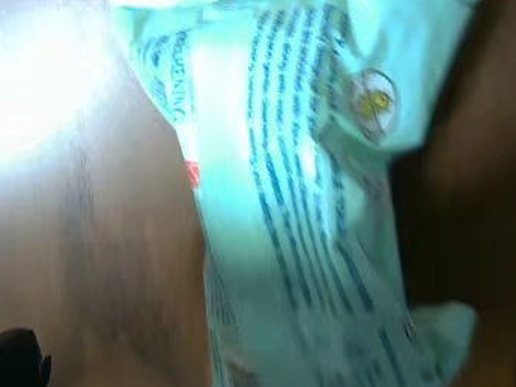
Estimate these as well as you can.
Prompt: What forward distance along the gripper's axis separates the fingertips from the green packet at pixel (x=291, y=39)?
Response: 1.5 cm.

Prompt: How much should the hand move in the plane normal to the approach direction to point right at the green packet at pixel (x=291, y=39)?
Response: Right: 0.4 cm, up: 5.8 cm.

